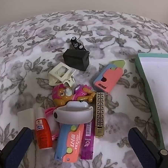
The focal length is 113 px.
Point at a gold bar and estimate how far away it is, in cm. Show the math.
Position in the image: (100, 115)
Edge pixels: (99, 91), (99, 137)
Size in pixels = 137 − 91 = 46 px
Real size ≈ 8.0 cm
Distance = focal length × real size / size in pixels = 113 × 8.0 / 46 = 19.7 cm
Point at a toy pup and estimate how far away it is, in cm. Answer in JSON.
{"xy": [69, 95], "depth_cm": 20.0}
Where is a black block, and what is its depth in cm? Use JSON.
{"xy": [76, 59], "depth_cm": 22.7}
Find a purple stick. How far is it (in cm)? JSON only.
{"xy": [87, 142], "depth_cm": 17.7}
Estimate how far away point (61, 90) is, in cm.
20.2
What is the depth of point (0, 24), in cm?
51.5
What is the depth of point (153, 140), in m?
0.170
